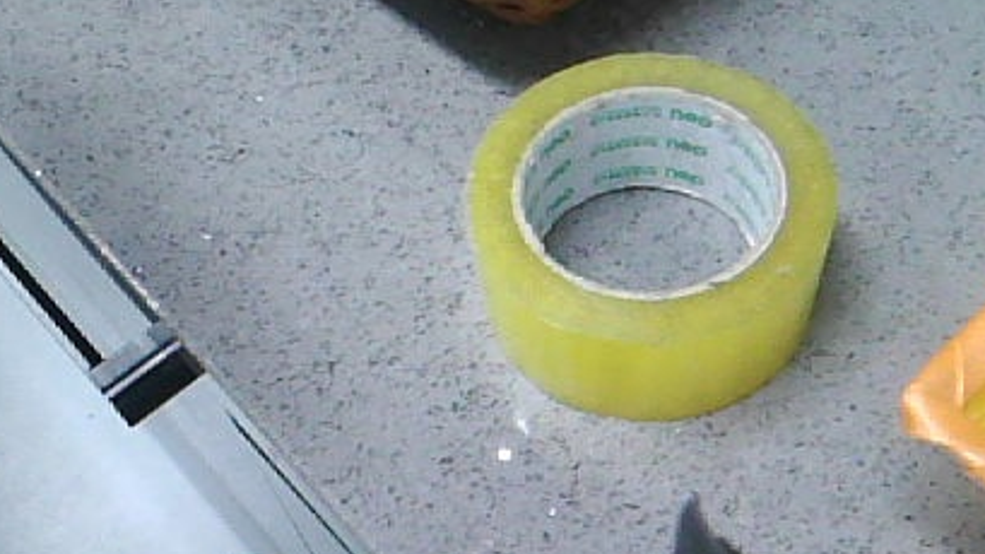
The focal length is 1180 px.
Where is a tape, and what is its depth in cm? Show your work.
Pixel: (699, 128)
Edge pixels: (652, 56), (652, 417)
Size in the image = 417 − 56 = 361 px
Physical size ≈ 11.7 cm
Distance from the camera = focal length × physical size / size in the image = 1180 × 11.7 / 361 = 38.2 cm
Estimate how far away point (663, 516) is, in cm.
35.2
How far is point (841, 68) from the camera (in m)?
0.436
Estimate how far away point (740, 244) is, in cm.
40.2
